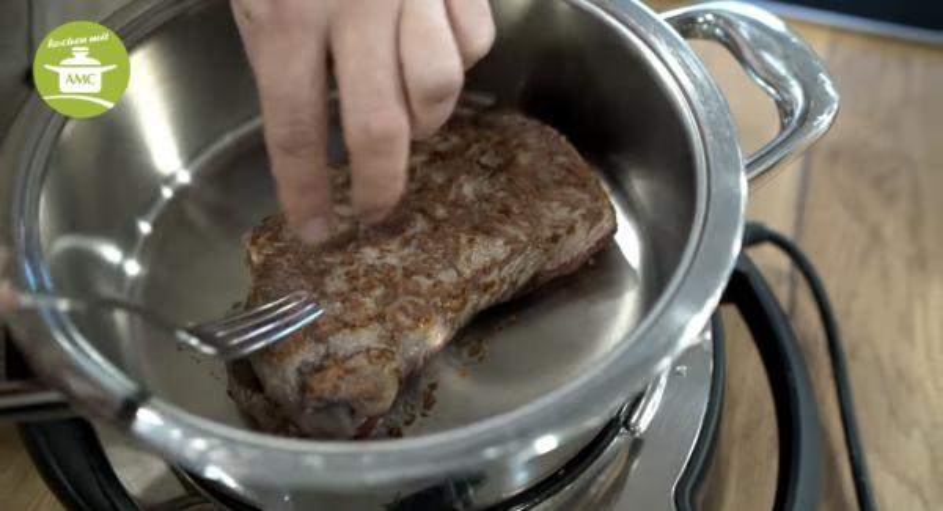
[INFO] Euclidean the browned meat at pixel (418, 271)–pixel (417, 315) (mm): 21
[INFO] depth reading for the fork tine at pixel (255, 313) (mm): 521
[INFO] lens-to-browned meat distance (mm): 552
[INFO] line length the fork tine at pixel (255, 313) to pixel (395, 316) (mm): 53
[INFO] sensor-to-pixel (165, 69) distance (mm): 612
